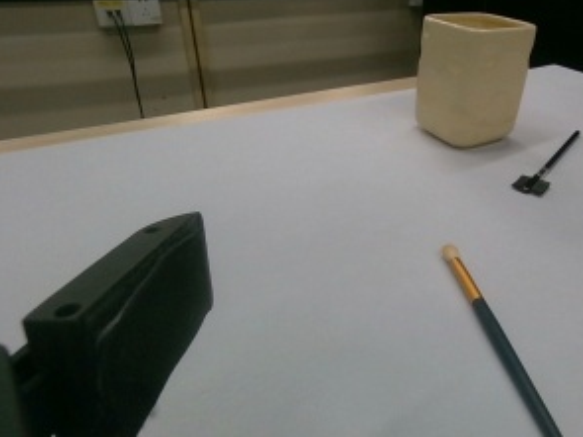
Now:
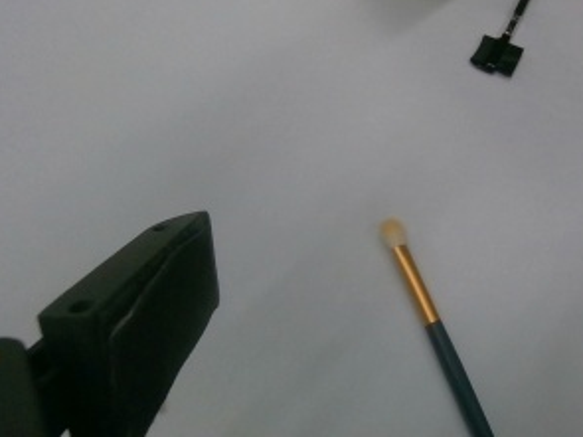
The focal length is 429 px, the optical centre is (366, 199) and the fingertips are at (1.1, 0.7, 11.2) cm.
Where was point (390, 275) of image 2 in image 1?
[445, 276]
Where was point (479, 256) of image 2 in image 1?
[516, 275]
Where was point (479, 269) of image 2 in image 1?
[516, 282]
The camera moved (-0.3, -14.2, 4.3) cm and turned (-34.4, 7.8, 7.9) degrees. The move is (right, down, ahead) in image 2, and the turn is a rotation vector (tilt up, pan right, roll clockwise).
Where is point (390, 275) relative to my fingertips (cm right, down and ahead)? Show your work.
Same point in image 1: (445, 276)
Lens distortion: small
Without the rotation = (445, 276) rotated by (34.4, -7.8, -7.9) degrees = (380, -1)
Parallax in y = -1 - 275 = -276 px
Pixels from centre = -1 - 199 = -200 px
Depth = (focal length * move down - pixels from centre * move ahead) / parallax = (429 * (-14.2) - (-200) * 4.3) / (-276) = (-6091.8 - (-860)) / (-276) = -5231.8 / (-276) = 19.0 cm
Right of the camera = (x - centre x) * depth / focal length = (390 - 366) * 19.0 / 429 = 1.1 cm
Down from the camera = (y - centre y) * depth / focal length = (275 - 199) * 19.0 / 429 = 3.4 cm
From the fingertips = (right, down, depth) - fingertips = (1.1, 3.4, 19.0) - (1.1, 0.7, 11.2) = (0.0, 2.7, 7.8) cm
Between the fingers? no
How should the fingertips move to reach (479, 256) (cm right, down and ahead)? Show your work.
Same point in image 1: (516, 275)
Lens distortion: small
Without the rotation = (516, 275) rotated by (34.4, -7.8, -7.9) degrees = (453, -12)
Parallax in y = -12 - 256 = -268 px
Pixels from centre = -12 - 199 = -211 px
Depth = (focal length * move down - pixels from centre * move ahead) / parallax = (429 * (-14.2) - (-211) * 4.3) / (-268) = (-6091.8 - (-907.3)) / (-268) = -5184.5 / (-268) = 19.3 cm
Right of the camera = (x - centre x) * depth / focal length = (479 - 366) * 19.3 / 429 = 5.1 cm
Down from the camera = (y - centre y) * depth / focal length = (256 - 199) * 19.3 / 429 = 2.6 cm
From the fingertips = (right, down, depth) - fingertips = (5.1, 2.6, 19.3) - (1.1, 0.7, 11.2) = (4.0, 1.9, 8.1) cm
Between the fingers? no
